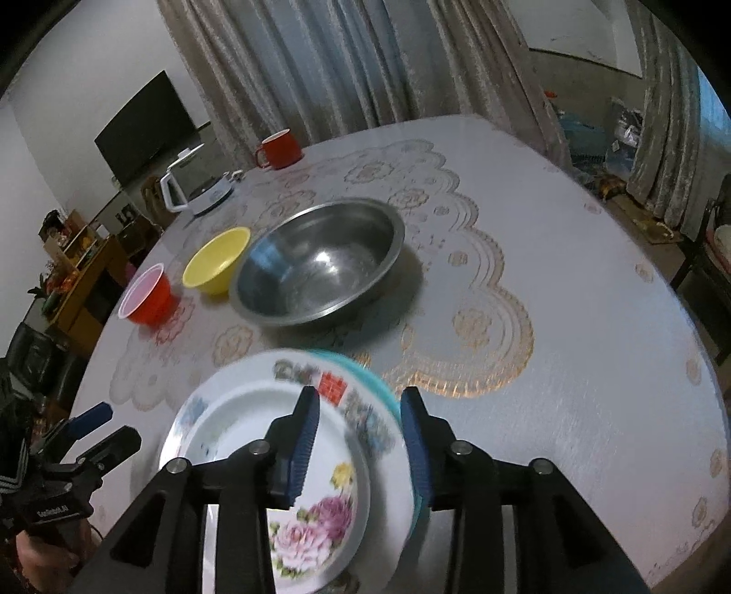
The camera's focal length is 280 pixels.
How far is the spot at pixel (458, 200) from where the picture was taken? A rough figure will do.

32 cm

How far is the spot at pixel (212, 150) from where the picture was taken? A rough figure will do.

159 cm

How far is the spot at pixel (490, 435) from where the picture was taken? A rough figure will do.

16 cm

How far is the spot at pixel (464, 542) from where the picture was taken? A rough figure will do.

4 cm

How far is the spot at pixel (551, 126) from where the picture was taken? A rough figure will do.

101 cm

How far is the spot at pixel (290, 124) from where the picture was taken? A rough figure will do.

147 cm

